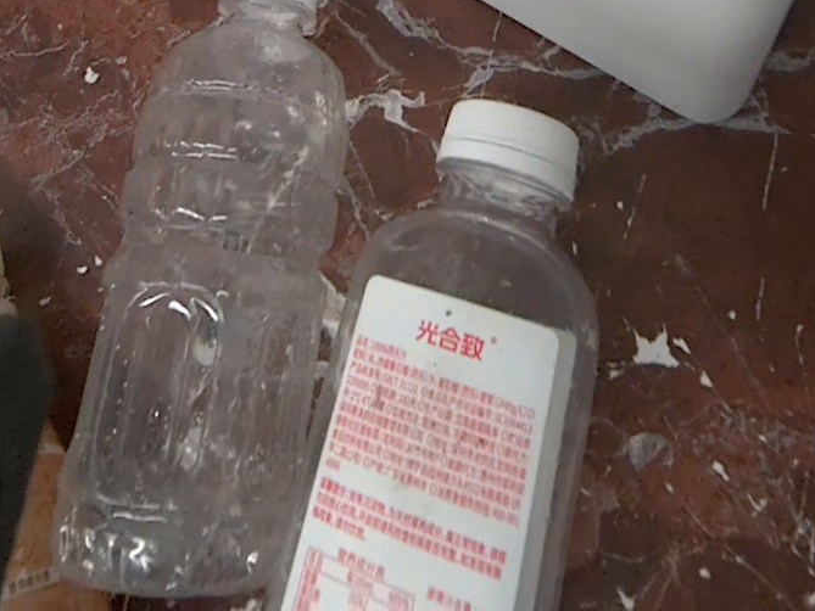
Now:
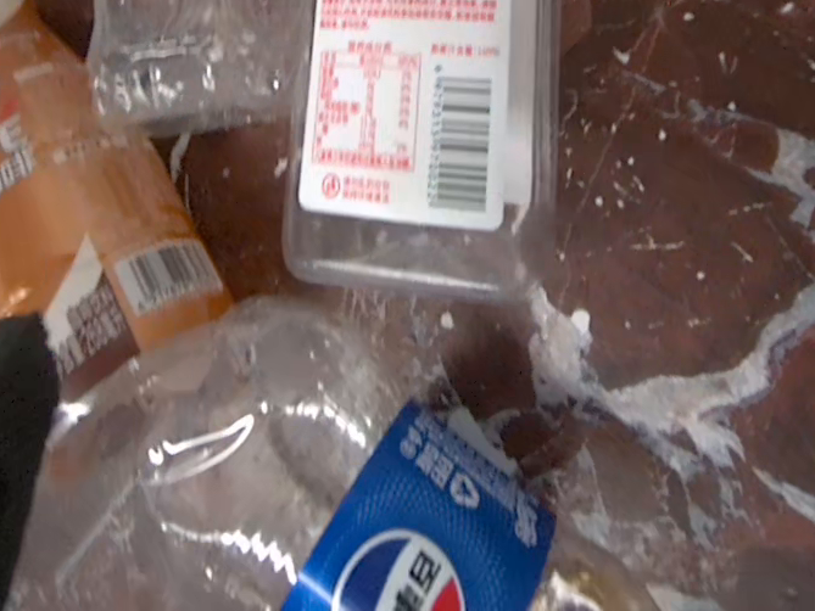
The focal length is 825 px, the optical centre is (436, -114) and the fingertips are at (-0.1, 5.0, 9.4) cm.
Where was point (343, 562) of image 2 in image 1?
out of view
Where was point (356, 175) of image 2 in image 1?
out of view
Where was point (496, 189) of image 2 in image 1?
out of view
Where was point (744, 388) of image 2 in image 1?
out of view
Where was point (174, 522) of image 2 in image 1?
out of view
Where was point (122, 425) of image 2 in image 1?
out of view
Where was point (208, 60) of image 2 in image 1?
[188, 533]
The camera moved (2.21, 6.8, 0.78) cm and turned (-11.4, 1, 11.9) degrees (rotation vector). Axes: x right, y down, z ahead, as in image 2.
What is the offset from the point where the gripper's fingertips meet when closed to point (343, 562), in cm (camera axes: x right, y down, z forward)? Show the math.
Match in image 1: out of view, so can't triangulate
Depth by eye: about 16.6 cm
Right of the camera: about -1.9 cm
Down from the camera: about 12.8 cm
From the fingertips = (right, down, depth) - fingertips = (-1.9, 12.8, 16.6) - (-0.1, 5.0, 9.4) = (-1.8, 7.8, 7.2) cm
Between the fingers? no
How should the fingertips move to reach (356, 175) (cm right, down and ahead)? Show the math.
Match in image 1: out of view, so can't triangulate
Depth by eye: about 19.7 cm
Right of the camera: about -1.9 cm
Down from the camera: about 6.5 cm
From the fingertips = (right, down, depth) - fingertips = (-1.9, 6.5, 19.7) - (-0.1, 5.0, 9.4) = (-1.8, 1.5, 10.3) cm
Between the fingers? no
